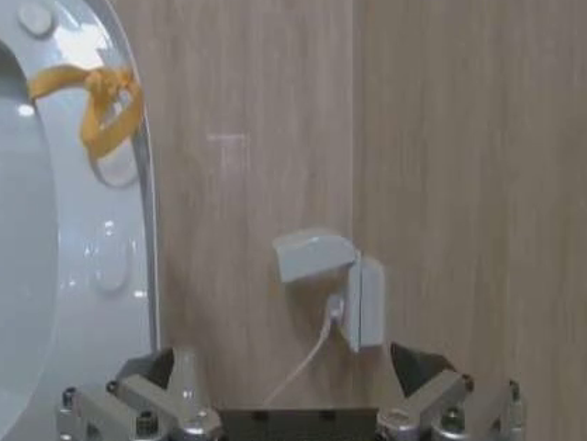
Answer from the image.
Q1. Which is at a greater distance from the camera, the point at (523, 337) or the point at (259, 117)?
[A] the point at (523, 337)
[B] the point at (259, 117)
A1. B

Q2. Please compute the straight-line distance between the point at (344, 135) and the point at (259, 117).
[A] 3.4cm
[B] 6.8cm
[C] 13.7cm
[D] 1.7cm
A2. C

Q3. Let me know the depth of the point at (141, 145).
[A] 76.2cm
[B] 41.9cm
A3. B

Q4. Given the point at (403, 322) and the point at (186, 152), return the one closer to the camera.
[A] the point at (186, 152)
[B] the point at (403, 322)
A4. B

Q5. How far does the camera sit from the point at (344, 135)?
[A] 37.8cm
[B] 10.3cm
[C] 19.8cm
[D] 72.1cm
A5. D

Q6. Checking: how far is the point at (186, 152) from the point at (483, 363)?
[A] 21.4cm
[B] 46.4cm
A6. B

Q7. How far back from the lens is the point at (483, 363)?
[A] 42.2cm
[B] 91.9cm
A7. A

